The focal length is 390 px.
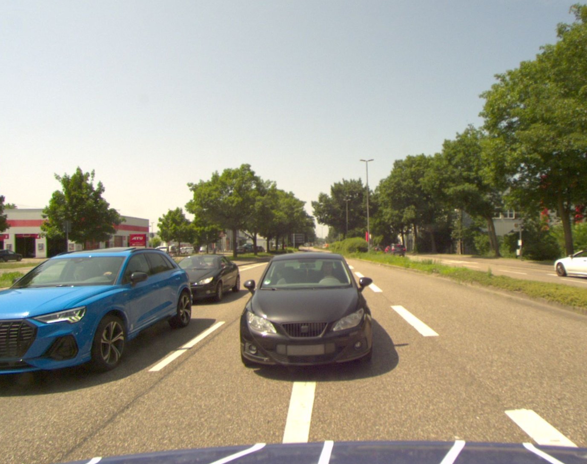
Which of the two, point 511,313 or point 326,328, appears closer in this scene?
point 326,328

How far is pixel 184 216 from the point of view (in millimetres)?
59843

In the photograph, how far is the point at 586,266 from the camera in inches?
605

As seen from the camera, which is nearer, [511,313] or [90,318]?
[90,318]

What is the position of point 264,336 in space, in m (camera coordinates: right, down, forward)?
(-0.31, 1.23, 4.53)

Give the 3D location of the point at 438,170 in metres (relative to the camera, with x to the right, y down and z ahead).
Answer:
(14.88, -6.25, 38.57)

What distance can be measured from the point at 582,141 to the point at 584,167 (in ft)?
25.3

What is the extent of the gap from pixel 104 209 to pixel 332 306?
36.0m

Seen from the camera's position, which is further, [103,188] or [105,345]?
[103,188]

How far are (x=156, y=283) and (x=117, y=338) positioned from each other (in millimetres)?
1644

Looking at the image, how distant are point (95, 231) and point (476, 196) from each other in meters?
35.8

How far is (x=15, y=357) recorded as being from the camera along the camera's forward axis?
4.38 metres

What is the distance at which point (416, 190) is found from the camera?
5855cm

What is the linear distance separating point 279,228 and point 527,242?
3769 cm

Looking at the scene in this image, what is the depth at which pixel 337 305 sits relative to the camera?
4948 millimetres

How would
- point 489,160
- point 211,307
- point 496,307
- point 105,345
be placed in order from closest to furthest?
point 105,345 < point 496,307 < point 211,307 < point 489,160

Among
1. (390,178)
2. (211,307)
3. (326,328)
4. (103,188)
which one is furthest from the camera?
(390,178)

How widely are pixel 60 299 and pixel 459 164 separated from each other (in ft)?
129

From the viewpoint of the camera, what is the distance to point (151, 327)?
6.35 metres

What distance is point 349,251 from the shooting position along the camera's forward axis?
153 ft

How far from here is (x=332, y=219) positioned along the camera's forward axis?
75.1 metres

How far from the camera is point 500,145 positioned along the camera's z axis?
2511cm

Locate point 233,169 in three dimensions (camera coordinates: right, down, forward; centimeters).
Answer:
(-638, -683, 4372)
